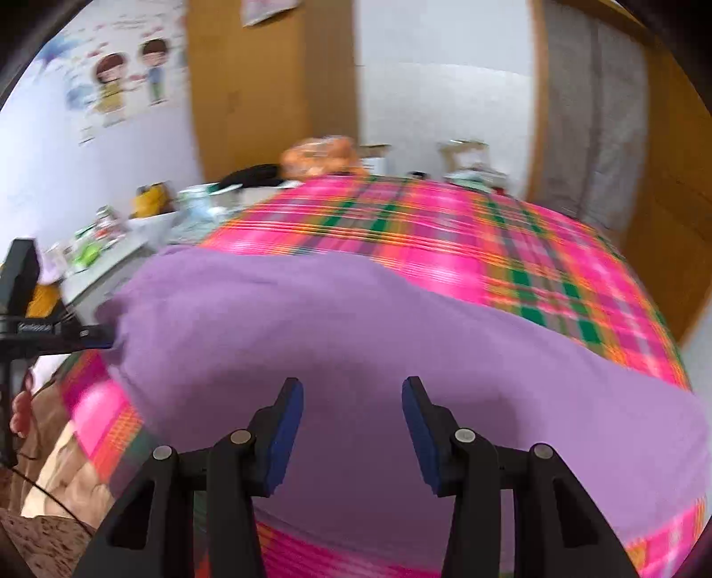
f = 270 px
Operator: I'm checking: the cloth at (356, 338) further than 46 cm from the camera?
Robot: no
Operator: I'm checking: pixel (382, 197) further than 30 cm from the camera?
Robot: yes
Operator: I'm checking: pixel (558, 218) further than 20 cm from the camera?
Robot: yes
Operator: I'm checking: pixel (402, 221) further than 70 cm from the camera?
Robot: no
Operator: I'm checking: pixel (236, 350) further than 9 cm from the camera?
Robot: yes
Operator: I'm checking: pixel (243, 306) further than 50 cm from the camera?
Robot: no
